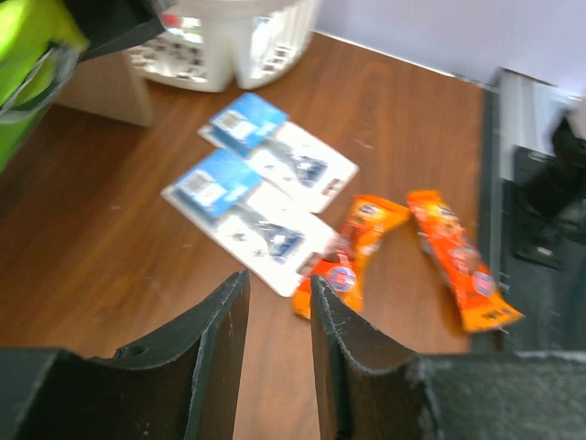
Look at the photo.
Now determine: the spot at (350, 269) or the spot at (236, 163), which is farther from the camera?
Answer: the spot at (236, 163)
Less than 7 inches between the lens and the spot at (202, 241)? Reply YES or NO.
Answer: NO
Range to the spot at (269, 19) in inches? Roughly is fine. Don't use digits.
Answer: seventeen inches
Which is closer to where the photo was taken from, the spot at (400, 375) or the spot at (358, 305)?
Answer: the spot at (400, 375)
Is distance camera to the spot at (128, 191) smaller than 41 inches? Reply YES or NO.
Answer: YES
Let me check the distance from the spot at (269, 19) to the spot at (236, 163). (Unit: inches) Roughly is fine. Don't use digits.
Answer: seven inches
